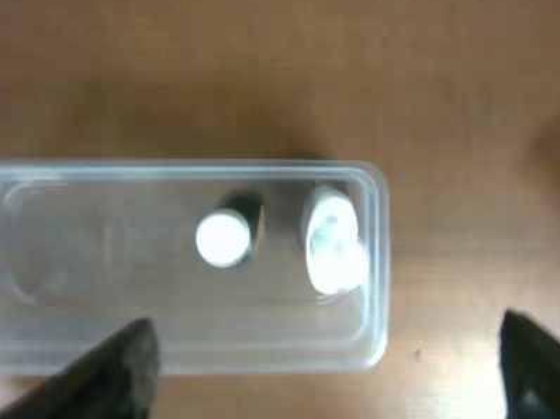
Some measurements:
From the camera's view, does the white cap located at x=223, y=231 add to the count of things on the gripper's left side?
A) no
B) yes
B
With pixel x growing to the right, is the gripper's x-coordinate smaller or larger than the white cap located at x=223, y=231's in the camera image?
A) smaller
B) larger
B
